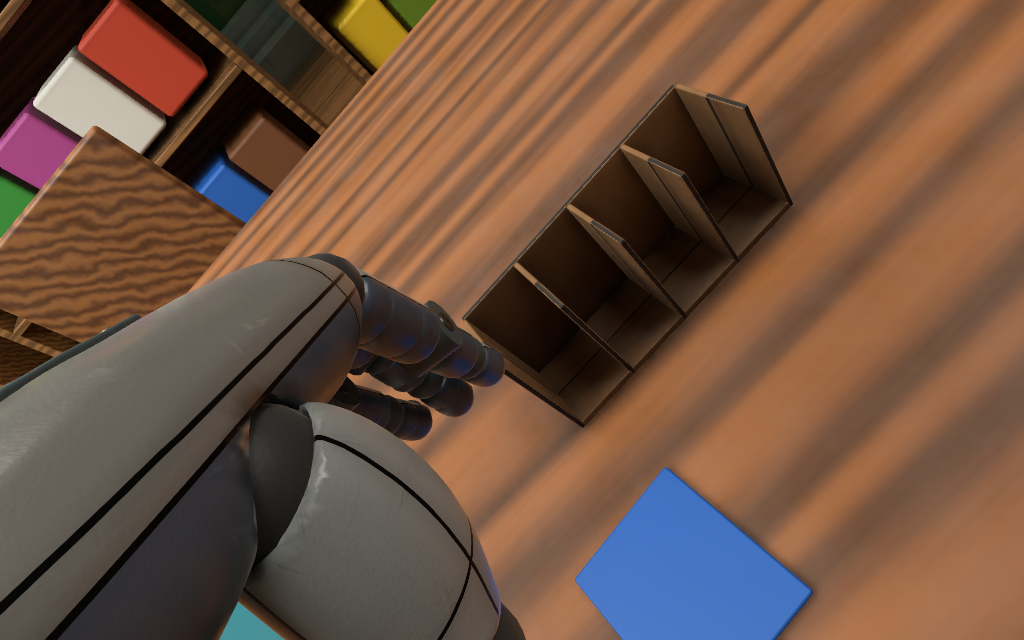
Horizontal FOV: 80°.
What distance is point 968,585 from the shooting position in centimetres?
20.7

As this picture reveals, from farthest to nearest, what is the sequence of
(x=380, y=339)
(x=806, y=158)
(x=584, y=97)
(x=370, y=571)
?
(x=584, y=97) → (x=806, y=158) → (x=380, y=339) → (x=370, y=571)

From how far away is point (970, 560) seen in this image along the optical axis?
210mm

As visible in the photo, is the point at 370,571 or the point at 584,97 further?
the point at 584,97

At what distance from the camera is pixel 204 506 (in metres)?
0.064

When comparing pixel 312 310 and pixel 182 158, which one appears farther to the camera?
pixel 182 158

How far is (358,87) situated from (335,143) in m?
2.445

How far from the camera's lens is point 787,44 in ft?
1.235

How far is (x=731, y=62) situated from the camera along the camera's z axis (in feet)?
1.307

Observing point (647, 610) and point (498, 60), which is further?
point (498, 60)

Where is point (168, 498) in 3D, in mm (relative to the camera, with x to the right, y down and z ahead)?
(-35, 18, 61)

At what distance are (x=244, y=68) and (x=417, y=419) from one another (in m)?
2.124

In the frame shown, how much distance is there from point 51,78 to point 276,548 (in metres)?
2.323

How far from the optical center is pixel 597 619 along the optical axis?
0.910 ft

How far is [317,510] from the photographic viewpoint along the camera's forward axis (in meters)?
0.076

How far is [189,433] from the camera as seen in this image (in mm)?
67

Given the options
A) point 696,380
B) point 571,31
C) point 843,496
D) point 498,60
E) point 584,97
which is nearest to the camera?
point 843,496

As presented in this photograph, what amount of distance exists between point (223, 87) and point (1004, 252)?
85.89 inches

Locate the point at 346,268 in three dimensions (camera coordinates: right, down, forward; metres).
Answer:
(-0.036, -0.011, 0.132)

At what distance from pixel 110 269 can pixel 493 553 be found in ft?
3.994

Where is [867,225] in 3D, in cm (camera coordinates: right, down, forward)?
(16.9, -4.5, 29.0)

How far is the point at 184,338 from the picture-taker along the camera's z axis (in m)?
0.080

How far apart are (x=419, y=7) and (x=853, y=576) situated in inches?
91.77
